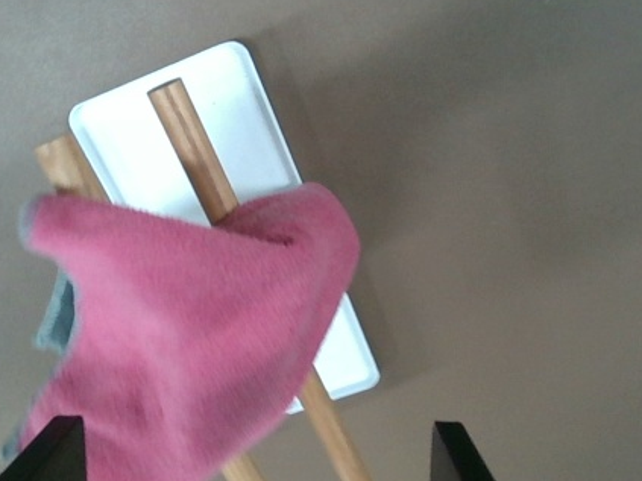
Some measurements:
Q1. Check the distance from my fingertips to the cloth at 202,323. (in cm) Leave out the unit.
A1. 4.9

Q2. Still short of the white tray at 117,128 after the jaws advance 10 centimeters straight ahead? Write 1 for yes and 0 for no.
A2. 1

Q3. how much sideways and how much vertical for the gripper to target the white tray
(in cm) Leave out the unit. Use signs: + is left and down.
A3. [9.0, -10.6]

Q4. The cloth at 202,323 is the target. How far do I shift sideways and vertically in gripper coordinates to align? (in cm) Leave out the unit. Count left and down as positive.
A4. [2.1, -2.9]

